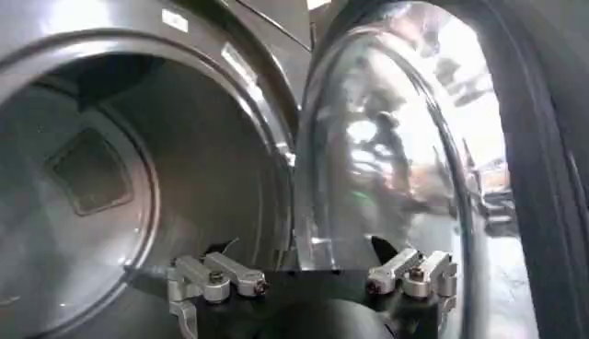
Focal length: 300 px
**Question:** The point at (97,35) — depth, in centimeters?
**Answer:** approx. 30.4 centimeters

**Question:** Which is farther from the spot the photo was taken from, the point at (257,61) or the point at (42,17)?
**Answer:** the point at (257,61)

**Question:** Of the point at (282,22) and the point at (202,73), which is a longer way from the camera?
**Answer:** the point at (282,22)

